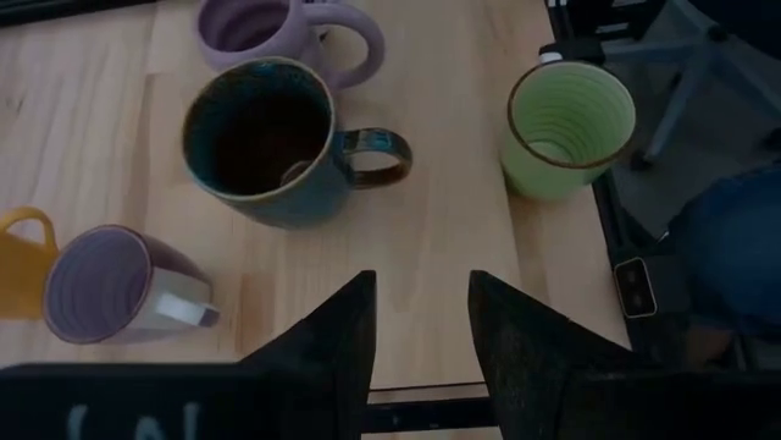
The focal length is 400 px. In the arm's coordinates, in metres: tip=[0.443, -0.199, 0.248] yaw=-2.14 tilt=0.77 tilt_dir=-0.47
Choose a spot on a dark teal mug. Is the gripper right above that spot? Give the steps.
Dark teal mug: at (264, 139)
Where the gripper would land: (436, 358)
Error right in the image ≈ -0.121 m
Error up in the image ≈ 0.150 m
Image right, in the arm's axes = (cos(yaw), sin(yaw)) = (cos(-2.14), sin(-2.14)) = (-0.539, -0.842)
Image up, in the arm's axes = (-sin(yaw), cos(yaw)) = (0.842, -0.539)
Move = error right × image right + error up × image up = -0.121 × (-0.539, -0.842) + 0.150 × (0.842, -0.539) = (0.192, 0.021) m
New position = tip + move = (0.443, -0.199) + (0.192, 0.021) = (0.635, -0.178) m
Length of the move = √(0.192² + 0.021²) = 0.193 m
Lined up (within 0.02 m)? 0.193 ≥ 0.02, so no
